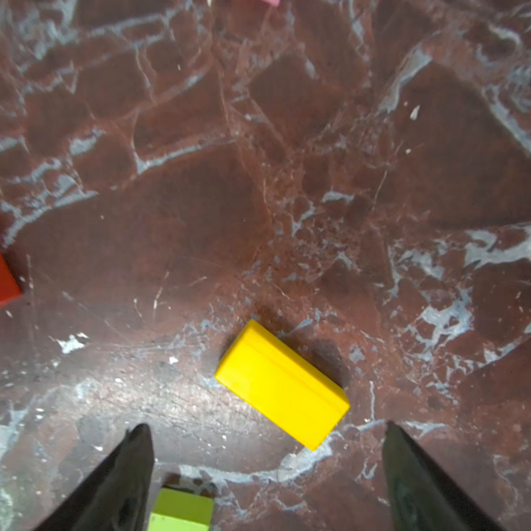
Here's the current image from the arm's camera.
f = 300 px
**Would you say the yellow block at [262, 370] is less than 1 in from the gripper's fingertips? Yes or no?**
No.

